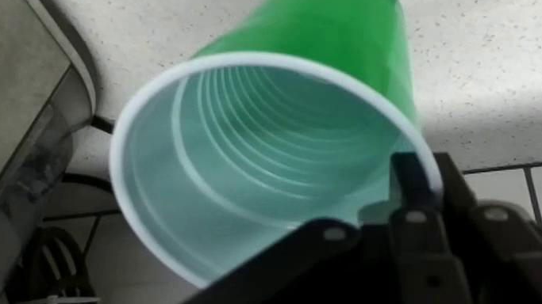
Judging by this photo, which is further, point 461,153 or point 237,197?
point 461,153

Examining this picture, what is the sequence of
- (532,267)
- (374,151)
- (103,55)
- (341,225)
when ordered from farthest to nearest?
(103,55) > (374,151) > (341,225) > (532,267)

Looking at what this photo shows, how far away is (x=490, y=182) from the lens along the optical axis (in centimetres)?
47.9

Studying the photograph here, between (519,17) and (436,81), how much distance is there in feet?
0.239

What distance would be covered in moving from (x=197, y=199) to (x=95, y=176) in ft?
1.225

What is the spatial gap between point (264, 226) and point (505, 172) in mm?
342

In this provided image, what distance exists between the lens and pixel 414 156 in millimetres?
159

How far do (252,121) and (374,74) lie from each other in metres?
0.085

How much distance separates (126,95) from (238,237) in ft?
0.967

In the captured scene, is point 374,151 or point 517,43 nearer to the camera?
point 374,151

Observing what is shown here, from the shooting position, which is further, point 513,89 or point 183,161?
point 513,89

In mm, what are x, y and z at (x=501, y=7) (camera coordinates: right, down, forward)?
(144, -90, 351)

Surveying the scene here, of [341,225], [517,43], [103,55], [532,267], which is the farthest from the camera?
[103,55]

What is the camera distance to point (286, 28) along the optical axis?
14.1cm

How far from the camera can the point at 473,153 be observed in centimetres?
46.0

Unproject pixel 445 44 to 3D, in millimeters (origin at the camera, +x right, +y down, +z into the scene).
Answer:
(117, -72, 379)

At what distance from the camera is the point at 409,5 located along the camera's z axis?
0.360 meters

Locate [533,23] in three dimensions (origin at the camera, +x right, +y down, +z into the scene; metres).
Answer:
(0.167, -0.082, 0.356)

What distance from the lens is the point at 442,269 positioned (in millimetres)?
99

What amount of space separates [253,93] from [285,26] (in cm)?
7.5

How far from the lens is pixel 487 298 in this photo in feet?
0.389

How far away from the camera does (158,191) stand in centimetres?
17.5

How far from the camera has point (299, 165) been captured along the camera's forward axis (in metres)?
0.211
